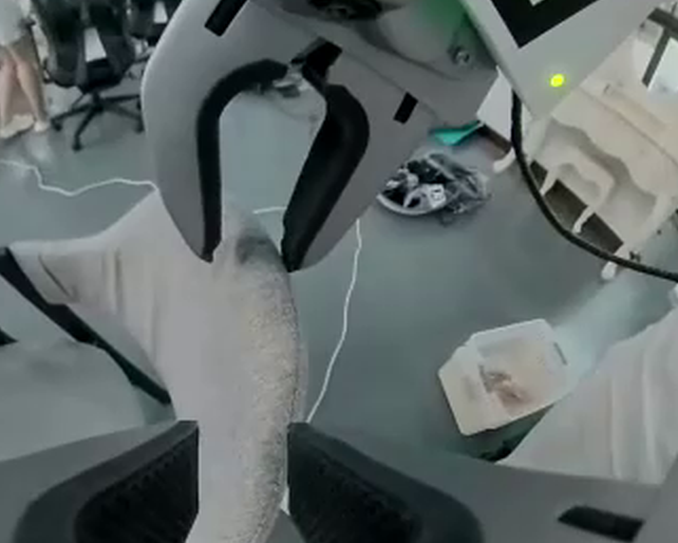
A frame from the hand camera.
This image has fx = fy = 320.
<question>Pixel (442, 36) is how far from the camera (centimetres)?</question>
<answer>Close to 10.9 centimetres.</answer>
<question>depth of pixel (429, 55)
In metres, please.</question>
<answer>Looks like 0.111 metres.</answer>
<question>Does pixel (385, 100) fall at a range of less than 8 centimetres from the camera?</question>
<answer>No</answer>
